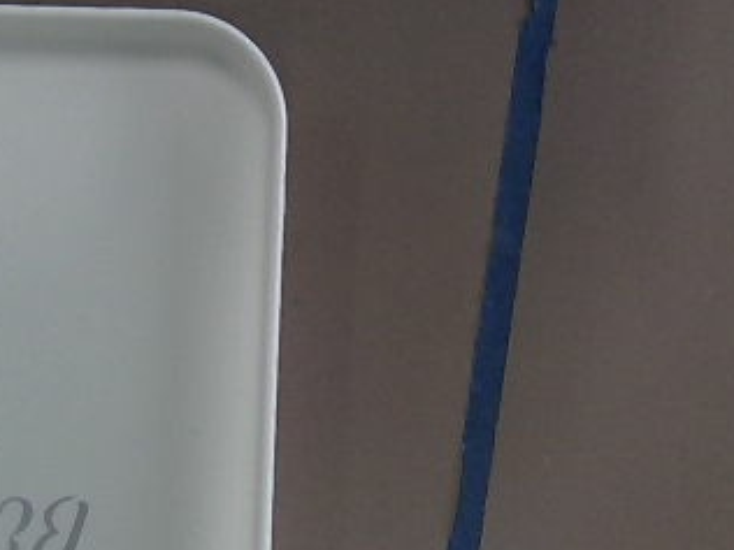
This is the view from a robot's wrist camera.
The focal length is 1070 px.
**Estimate how far from the lens the point at column 198, row 458 is. No need to be exact. Reply in plain English.**
It's about 0.33 meters away.

**depth of the point at column 138, row 172
No need to be exact. Reply in plain English.**
Estimated at 0.33 meters.

**Checking: how far is the point at column 207, row 177 from my camera right now? No need to be exact. Reply in plain English.**
I'd say 0.33 meters.

**What's the camera depth reading for the point at column 193, row 68? No need to be exact. Reply in plain English.**
Maybe 0.33 meters.

**Quick check: how far is the point at column 207, row 177 from the point at column 368, row 449? No need to be exact. Reply in plain English.**
0.10 meters

**Give me the depth of the point at column 347, row 10. No need to be exact. Reply in plain English.**
The camera is 0.34 meters from the point at column 347, row 10.

**what depth is the point at column 391, row 527 at
No need to be exact. Reply in plain English.**
It's roughly 0.34 meters from the lens.

**Give me the depth of the point at column 368, row 449. No need to be exact. Reply in plain English.**
It's roughly 0.34 meters from the lens.

